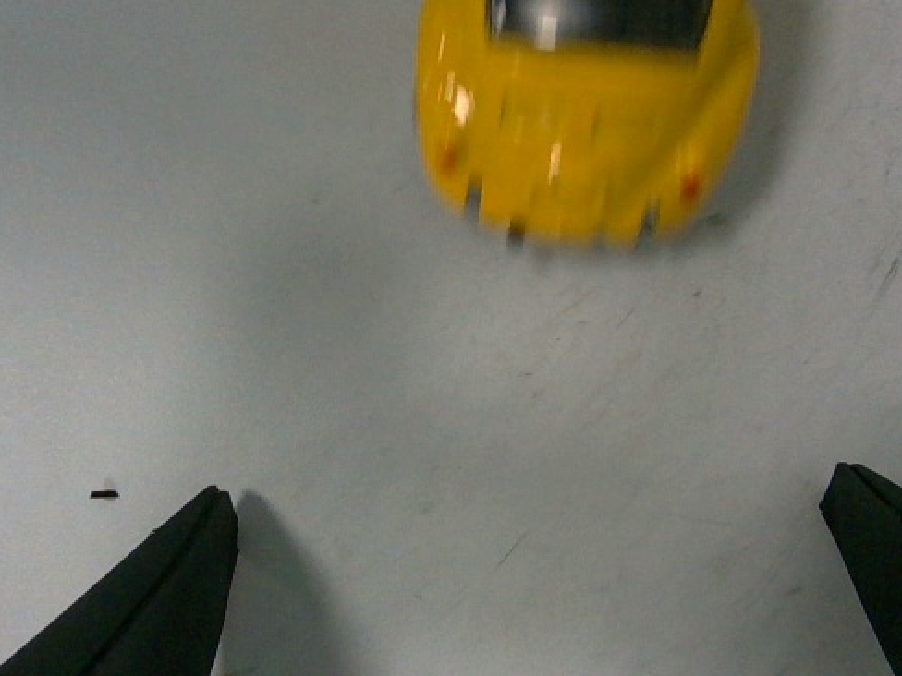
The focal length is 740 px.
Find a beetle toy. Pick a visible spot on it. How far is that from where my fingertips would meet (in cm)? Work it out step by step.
Where the fingertips would meet: at (498, 497), depth ≈ 10.0 cm
Beetle toy: at (592, 56), depth ≈ 8.7 cm
Ahead = object depth - fingertip depth = 8.7 - 10.0 = -1.3 cm
Right of the fingertips ≈ 1.0 cm
Down from the fingertips ≈ -5.5 cm
Straight-line distance = √(ahead² + right² + down²) = √((-1.3)² + 1.0² + (-5.5)²) = 5.7 cm
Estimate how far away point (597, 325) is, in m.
0.108
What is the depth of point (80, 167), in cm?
11.3
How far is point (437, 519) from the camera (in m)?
0.103
